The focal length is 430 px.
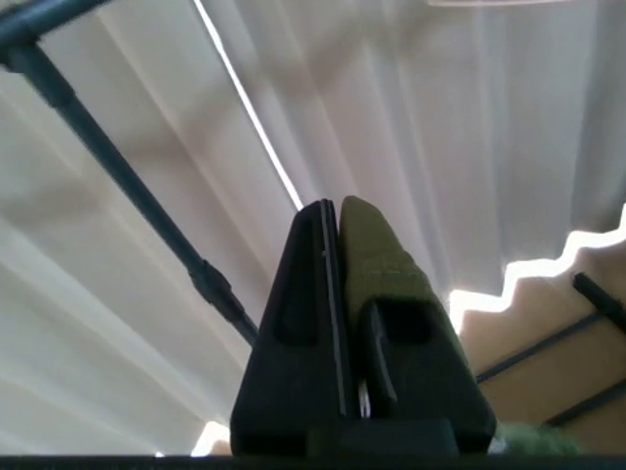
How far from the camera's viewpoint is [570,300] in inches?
43.87

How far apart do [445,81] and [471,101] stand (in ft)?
0.26

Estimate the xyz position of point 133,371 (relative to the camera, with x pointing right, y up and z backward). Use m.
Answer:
(-0.409, -0.310, -0.949)

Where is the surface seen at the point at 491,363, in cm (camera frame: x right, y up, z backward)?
(44.9, -32.5, -107.9)

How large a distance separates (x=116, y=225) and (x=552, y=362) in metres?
1.03

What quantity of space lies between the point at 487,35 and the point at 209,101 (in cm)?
47.4

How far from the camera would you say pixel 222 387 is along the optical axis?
3.592 ft

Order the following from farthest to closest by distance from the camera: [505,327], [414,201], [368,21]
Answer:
[505,327]
[414,201]
[368,21]

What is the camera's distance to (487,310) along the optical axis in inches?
45.93

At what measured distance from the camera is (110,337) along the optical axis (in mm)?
863

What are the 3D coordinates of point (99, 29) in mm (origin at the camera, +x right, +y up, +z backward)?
(-270, 260, -526)

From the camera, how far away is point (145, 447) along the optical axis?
44.95 inches

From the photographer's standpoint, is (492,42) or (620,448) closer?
(492,42)

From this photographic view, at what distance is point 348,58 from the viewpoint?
664 millimetres

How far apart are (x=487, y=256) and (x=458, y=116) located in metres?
0.44

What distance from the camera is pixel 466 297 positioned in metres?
1.17

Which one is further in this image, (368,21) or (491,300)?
(491,300)

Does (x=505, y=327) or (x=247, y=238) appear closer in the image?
(x=247, y=238)

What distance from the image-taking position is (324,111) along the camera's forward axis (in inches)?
27.85

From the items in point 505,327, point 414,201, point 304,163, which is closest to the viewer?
point 304,163

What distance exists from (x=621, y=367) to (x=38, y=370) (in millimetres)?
1288

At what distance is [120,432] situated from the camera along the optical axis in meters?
1.08

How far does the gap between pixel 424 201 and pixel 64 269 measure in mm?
708
